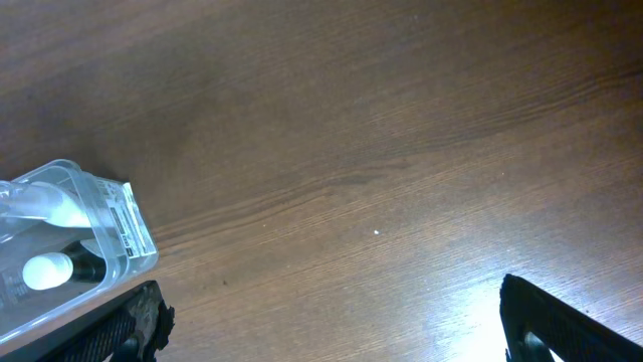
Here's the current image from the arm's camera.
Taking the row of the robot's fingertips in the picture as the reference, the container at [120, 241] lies above it.
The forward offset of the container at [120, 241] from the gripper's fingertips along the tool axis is 7.8 in.
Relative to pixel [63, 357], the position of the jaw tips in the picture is higher.
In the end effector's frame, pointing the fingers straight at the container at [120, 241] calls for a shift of 8.0 in to the left and 4.8 in down.
